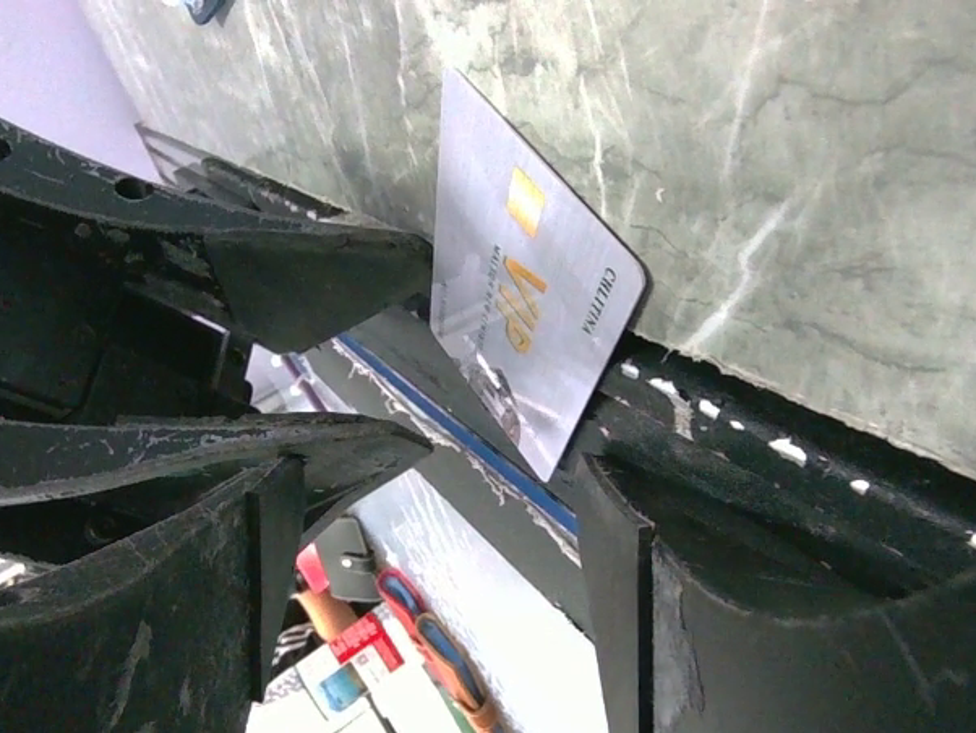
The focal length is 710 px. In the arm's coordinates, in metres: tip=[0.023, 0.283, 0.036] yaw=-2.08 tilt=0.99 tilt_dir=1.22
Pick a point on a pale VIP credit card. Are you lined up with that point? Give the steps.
Pale VIP credit card: pixel (537, 291)
Going straight down, the gripper lands at: (542, 412)
Offset right in the picture ~ -0.008 m
Offset up in the picture ~ 0.032 m
Picture right, in the arm's axes = (cos(yaw), sin(yaw)) = (cos(-2.08), sin(-2.08)) = (-0.487, -0.873)
Picture up, in the arm's axes = (-sin(yaw), cos(yaw)) = (0.873, -0.487)
Move = offset right * picture right + offset up * picture up = -0.008 * (-0.487, -0.873) + 0.032 * (0.873, -0.487) = (0.032, -0.009) m
Goal = tip + move = (0.023, 0.283) + (0.032, -0.009) = (0.055, 0.274) m
Length of the move = sqrt(0.032**2 + (-0.009)**2) = 0.033 m
Lined up (within 0.02 m)? 0.033 >= 0.02, so no
